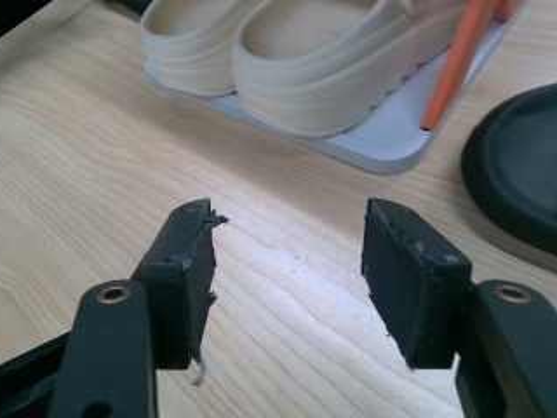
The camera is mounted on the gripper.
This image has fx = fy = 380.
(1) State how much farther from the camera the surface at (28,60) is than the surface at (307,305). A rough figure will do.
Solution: Around 8 inches.
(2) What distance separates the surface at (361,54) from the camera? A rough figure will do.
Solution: Around 8 inches.
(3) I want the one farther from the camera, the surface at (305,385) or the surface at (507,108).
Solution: The surface at (507,108).
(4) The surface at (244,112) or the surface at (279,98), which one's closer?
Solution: The surface at (279,98).
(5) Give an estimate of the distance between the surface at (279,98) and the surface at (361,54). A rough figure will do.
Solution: Around 2 inches.
